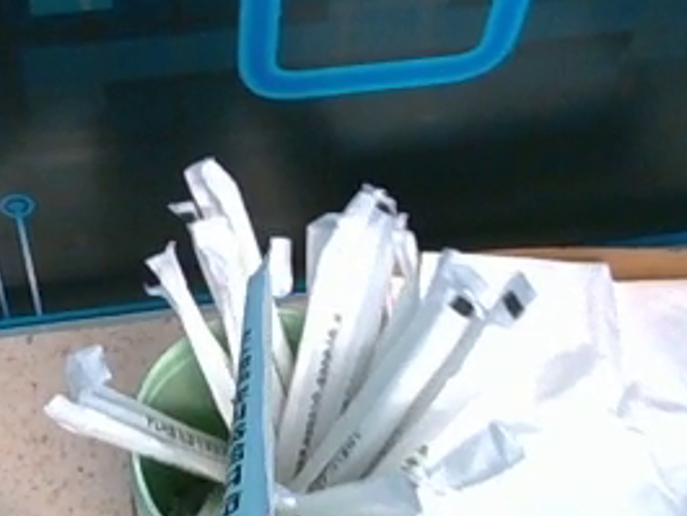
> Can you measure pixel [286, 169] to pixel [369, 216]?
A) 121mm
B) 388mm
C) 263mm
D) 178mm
D
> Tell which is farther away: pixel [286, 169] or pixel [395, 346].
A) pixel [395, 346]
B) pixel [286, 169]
B
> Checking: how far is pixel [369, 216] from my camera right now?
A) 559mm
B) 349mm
B
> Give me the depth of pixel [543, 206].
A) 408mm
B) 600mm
B
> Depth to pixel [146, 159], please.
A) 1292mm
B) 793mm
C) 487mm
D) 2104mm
C
